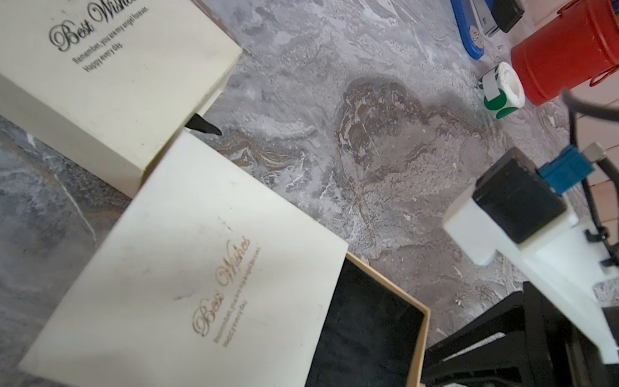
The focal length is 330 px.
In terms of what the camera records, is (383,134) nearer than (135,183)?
No

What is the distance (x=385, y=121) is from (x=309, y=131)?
78mm

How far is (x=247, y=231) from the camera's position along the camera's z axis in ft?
0.466

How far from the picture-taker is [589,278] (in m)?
0.130

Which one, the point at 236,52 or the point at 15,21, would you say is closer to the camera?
the point at 15,21

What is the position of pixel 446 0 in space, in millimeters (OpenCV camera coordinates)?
(163, -211, 388)

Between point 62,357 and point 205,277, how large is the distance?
0.045 meters

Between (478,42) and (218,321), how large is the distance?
0.412m

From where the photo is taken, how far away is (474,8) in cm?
38.2

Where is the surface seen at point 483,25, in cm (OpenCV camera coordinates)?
(19.9, -17.8, 36.9)

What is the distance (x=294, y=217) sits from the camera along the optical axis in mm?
156

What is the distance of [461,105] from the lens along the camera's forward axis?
1.111ft

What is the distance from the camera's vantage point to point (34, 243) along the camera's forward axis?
0.136 metres

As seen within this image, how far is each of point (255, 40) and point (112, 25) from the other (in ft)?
0.318

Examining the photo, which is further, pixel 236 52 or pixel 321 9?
pixel 321 9

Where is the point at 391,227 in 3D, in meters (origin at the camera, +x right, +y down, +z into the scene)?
(0.061, 0.024, 0.234)

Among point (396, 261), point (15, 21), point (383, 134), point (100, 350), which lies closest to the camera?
point (100, 350)

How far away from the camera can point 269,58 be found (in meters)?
0.224

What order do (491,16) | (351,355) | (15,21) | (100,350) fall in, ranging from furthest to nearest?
(491,16)
(351,355)
(15,21)
(100,350)

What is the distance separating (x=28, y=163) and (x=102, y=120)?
0.043 meters

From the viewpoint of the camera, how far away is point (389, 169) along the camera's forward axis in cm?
25.3

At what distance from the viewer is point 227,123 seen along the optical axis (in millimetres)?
194

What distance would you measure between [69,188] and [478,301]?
11.16 inches
